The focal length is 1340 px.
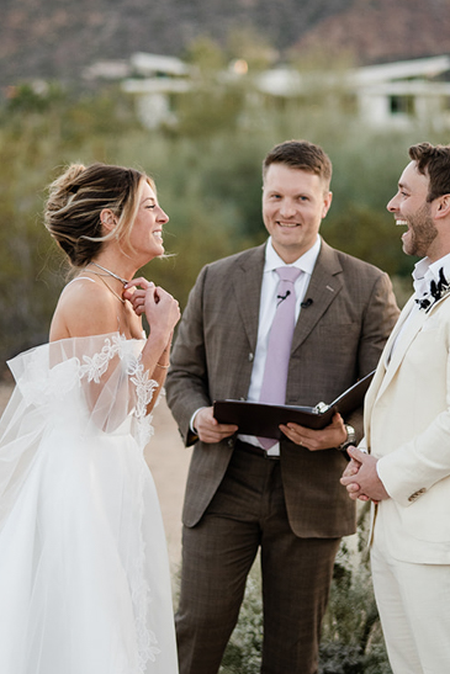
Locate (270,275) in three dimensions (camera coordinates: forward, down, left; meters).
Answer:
(4.85, -0.22, -0.17)

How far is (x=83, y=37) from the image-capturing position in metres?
66.1

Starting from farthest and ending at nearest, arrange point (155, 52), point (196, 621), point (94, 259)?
point (155, 52) > point (196, 621) > point (94, 259)

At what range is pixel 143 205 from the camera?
4.06 m

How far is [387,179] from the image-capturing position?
22207 mm

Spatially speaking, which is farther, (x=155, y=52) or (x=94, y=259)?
(x=155, y=52)

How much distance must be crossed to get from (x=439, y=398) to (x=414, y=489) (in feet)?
0.94

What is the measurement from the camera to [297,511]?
4.64 metres

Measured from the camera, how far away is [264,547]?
480 cm

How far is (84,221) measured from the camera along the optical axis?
3.98 m

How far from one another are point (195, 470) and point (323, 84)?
24020mm

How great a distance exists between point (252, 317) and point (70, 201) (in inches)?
42.0

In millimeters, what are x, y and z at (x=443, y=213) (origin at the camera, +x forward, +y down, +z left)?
(3923, -363, -641)

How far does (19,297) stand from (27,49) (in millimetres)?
51146

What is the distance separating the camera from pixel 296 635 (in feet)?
15.8

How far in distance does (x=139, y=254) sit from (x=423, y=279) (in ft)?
2.84

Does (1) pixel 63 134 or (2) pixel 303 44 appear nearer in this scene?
(1) pixel 63 134

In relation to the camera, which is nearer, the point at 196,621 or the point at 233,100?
the point at 196,621

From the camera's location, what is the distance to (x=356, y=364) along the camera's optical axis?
481cm

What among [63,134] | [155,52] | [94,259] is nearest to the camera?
[94,259]

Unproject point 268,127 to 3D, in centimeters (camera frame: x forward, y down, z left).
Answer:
(2526, -398, -82)

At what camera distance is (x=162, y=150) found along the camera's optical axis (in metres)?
24.5

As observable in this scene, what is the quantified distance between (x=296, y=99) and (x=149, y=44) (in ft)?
124
